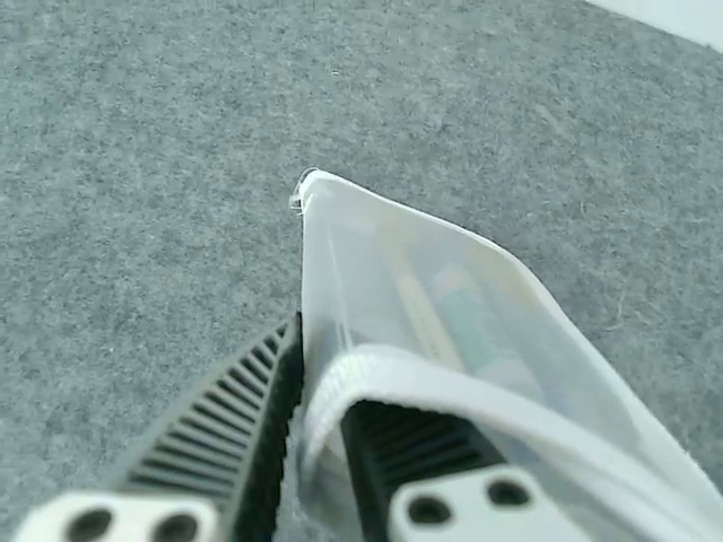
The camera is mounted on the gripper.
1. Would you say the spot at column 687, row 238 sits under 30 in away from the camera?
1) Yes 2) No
1
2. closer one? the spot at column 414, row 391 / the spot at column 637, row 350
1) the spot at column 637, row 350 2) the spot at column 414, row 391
2
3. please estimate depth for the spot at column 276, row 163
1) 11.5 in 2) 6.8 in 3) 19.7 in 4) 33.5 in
1
